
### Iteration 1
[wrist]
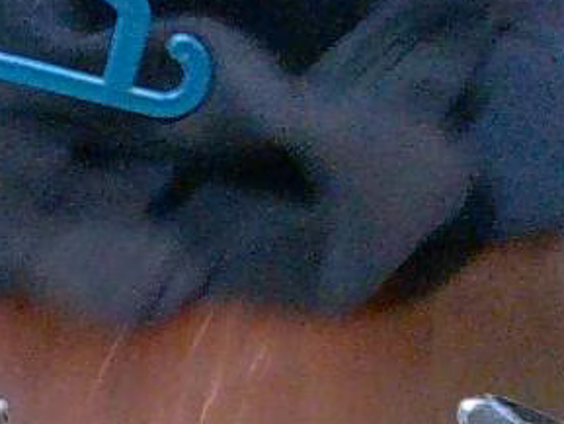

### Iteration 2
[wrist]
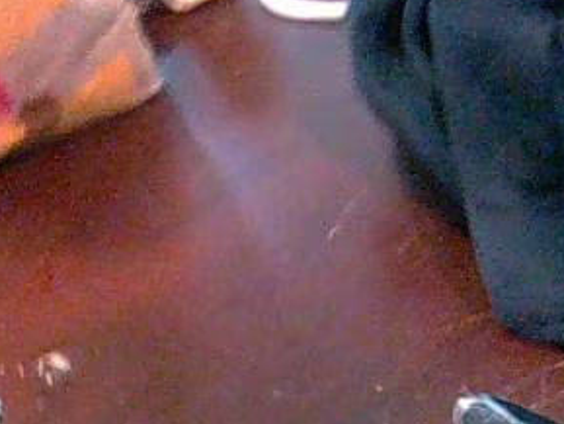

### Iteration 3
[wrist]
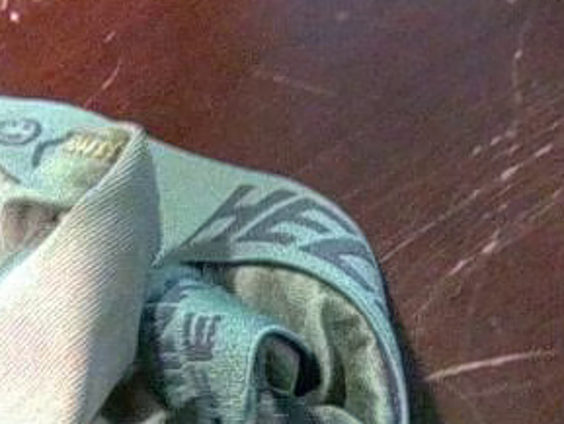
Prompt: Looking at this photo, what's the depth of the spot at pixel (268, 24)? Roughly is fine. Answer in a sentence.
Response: Relative to the camera, the spot at pixel (268, 24) sits at a depth of 8 inches.

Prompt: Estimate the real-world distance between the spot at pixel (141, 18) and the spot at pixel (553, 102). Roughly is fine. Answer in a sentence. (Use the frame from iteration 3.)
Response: A straight line from the spot at pixel (141, 18) to the spot at pixel (553, 102) would be 4 inches long.

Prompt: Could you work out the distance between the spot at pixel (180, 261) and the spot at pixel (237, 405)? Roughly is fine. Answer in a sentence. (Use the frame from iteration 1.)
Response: The 3D distance between the spot at pixel (180, 261) and the spot at pixel (237, 405) comes to 2 inches.

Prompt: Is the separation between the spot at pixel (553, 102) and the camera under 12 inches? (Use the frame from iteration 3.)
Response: Yes.

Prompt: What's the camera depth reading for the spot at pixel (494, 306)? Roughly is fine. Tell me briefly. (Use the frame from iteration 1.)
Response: The spot at pixel (494, 306) sits 10 inches from the camera.

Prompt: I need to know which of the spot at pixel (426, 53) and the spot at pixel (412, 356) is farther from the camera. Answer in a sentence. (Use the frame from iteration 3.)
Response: In terms of distance to the camera, between the spot at pixel (426, 53) and the spot at pixel (412, 356) the larger belongs to the spot at pixel (426, 53).

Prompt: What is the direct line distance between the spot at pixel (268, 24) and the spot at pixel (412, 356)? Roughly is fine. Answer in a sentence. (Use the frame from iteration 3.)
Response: A straight line from the spot at pixel (268, 24) to the spot at pixel (412, 356) would be 4 inches long.

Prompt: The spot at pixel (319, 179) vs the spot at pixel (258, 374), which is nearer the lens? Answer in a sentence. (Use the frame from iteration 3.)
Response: Measured from the camera, the closer of the spot at pixel (319, 179) and the spot at pixel (258, 374) is the spot at pixel (258, 374).

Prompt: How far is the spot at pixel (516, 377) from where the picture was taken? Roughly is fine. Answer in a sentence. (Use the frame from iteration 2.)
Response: The scene depth at the spot at pixel (516, 377) is 11 inches.

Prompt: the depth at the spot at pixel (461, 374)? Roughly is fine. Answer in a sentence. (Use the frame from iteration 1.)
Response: The range from the camera to the spot at pixel (461, 374) is 9 inches.

